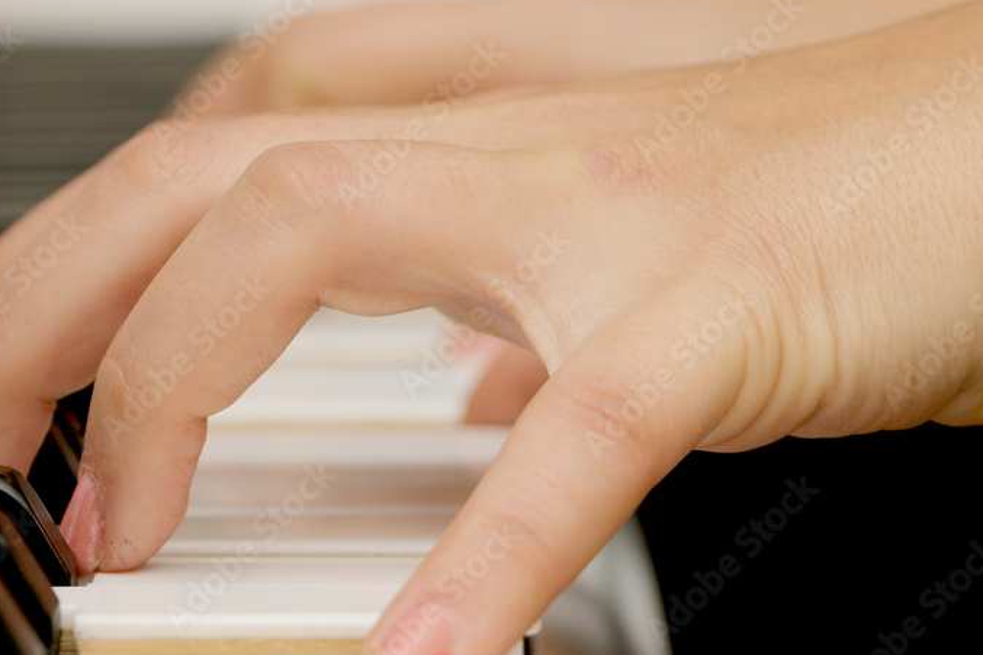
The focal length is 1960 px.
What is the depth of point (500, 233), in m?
0.260
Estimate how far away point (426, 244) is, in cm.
25.9
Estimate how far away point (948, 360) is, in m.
0.270
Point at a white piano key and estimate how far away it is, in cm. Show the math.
Position in the image: (235, 597)
Edge pixels: (61, 609), (401, 586)
Apparent span = √((401 - 61)² + (609 - 586)²) = 341 px
Real span ≈ 4.3 cm
Depth = focal length × real span / apparent span = 1960 × 4.3 / 341 = 24.7 cm
